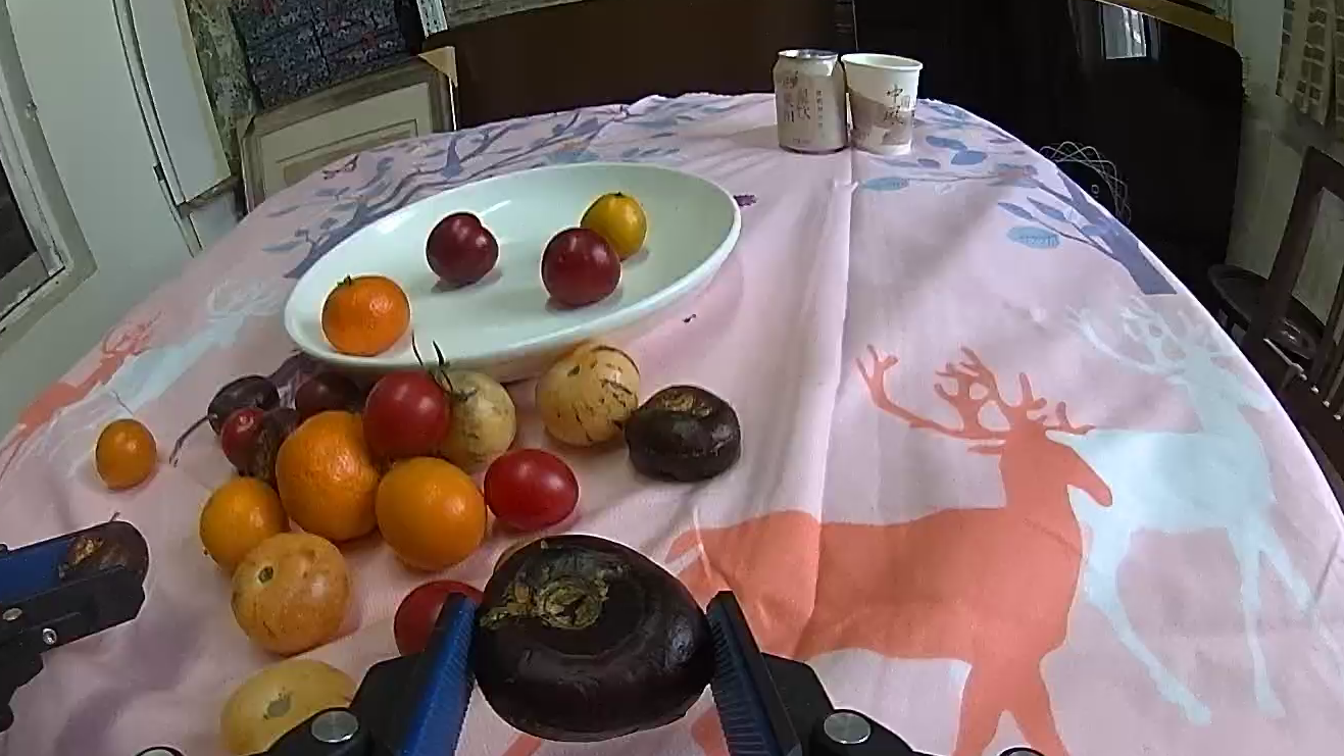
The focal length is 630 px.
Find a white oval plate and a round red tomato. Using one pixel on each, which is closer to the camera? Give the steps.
White oval plate: at (507, 304), depth ≈ 32.7 cm
Round red tomato: at (530, 488), depth ≈ 20.1 cm
Comparison: 20.1 < 32.7
Answer: round red tomato
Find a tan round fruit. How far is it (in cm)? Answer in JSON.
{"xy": [292, 585], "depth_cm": 17.7}
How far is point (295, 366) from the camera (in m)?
0.340
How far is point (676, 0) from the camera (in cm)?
102.9
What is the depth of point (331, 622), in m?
0.181
